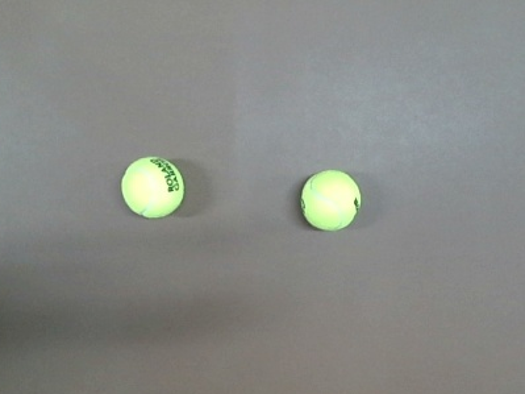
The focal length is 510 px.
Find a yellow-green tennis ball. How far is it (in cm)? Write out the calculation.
Position in the image: (151, 183)
Endpoints: (121, 187), (183, 187)
Size in pixels = 183 - 121 = 62 px
True size ≈ 6.6 cm
Distance from the camera = focal length · true size / size in pixels = 510 · 6.6 / 62 = 54.3 cm
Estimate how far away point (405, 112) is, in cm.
60.1
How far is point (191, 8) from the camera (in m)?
0.579
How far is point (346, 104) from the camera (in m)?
0.599
